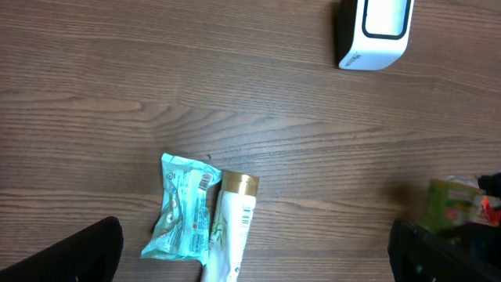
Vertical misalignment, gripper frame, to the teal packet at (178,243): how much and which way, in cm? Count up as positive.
-17.1
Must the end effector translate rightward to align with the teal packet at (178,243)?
no
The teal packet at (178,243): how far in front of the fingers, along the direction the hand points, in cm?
14.8
